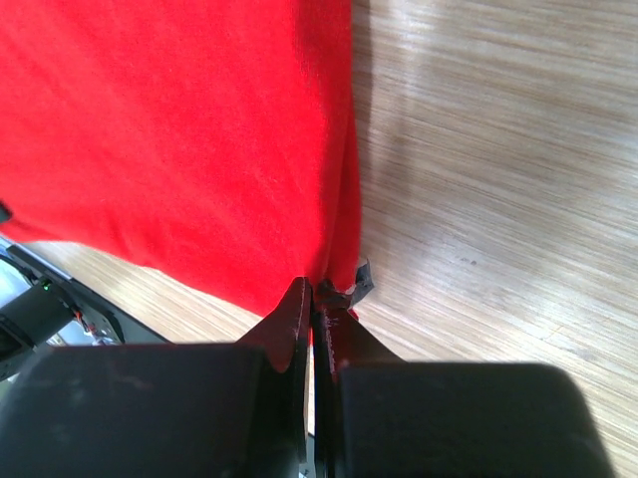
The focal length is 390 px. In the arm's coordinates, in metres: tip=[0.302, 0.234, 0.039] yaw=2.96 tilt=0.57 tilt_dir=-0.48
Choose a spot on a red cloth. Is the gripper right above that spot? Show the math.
Red cloth: at (177, 139)
Where the gripper would land: (326, 270)
Error right in the image ≈ -0.074 m
Error up in the image ≈ 0.036 m
Image right, in the arm's axes = (cos(yaw), sin(yaw)) = (cos(2.96), sin(2.96)) = (-0.984, 0.181)
Image up, in the arm's axes = (-sin(yaw), cos(yaw)) = (-0.181, -0.984)
Move = error right * image right + error up * image up = -0.074 * (-0.984, 0.181) + 0.036 * (-0.181, -0.984) = (0.066, -0.049) m
New position = tip + move = (0.302, 0.234) + (0.066, -0.049) = (0.368, 0.185) m
Distance to move = sqrt(0.066^2 + (-0.049)^2) = 0.082 m
Lined up (within 0.02 m)? 0.082 >= 0.02, so no
